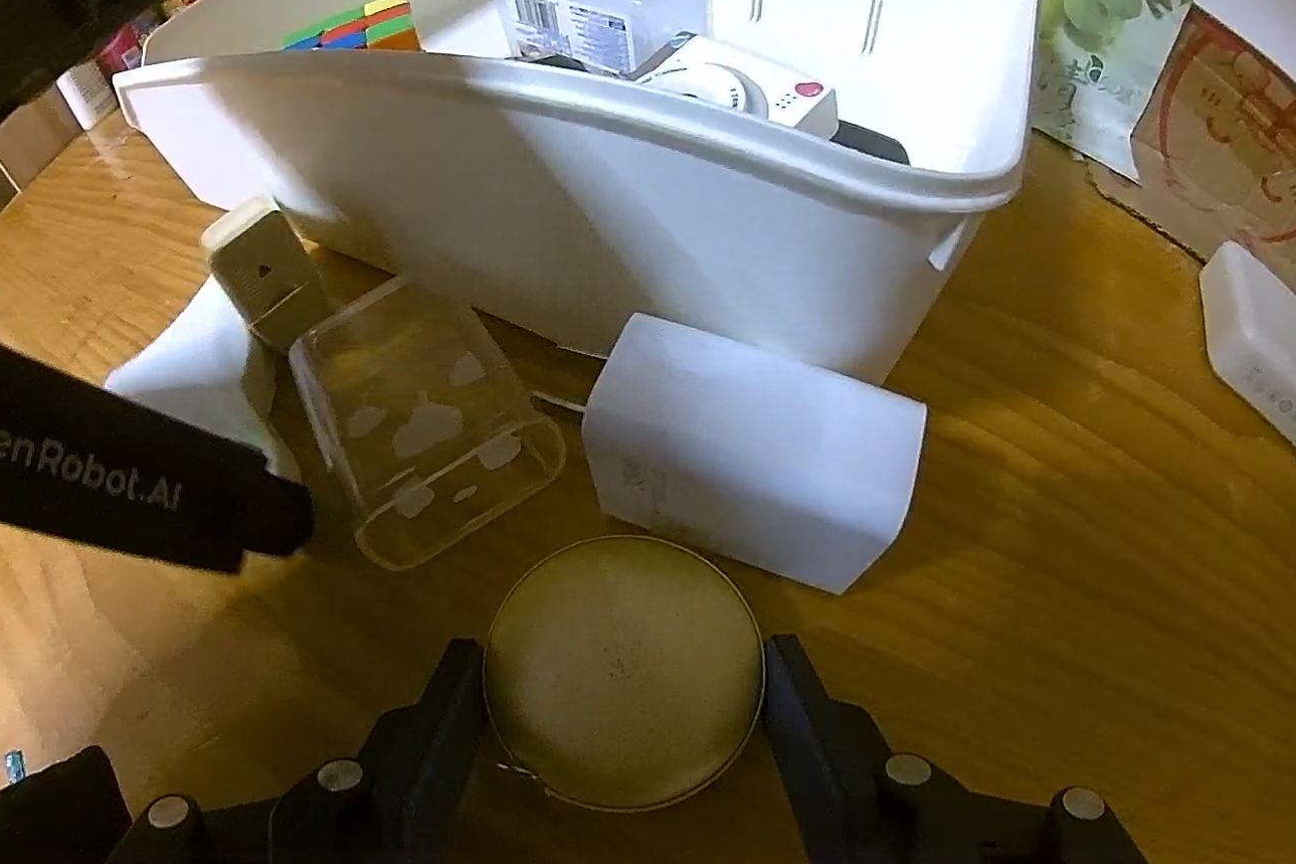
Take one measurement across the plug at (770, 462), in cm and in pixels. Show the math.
Actual size ≈ 5.4 cm
Opposite edges: (588, 402), (909, 508)
Size in pixels = sqrt((909 - 588)^2 + (508 - 402)^2) = 338 px
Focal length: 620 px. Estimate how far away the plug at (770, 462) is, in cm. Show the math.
Depth = focal length * actual size / size in pixels = 620 * 5.4 / 338 = 9.9 cm
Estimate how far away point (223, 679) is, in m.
0.128
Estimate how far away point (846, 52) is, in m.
0.224
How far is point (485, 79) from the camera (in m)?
0.080
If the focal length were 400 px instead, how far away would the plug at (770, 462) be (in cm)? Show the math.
Depth = focal length * actual size / size in pixels = 400 * 5.4 / 338 = 6.4 cm
